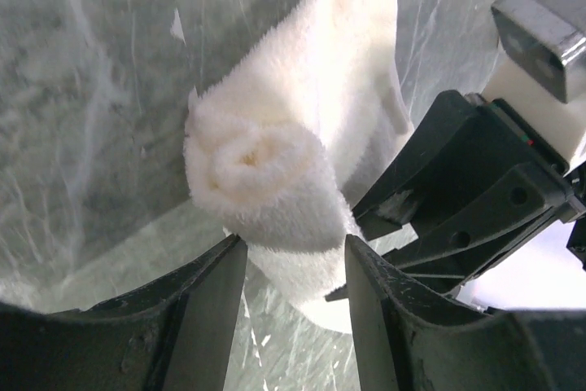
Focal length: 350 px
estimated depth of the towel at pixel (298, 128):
138mm
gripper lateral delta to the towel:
Right: 2mm
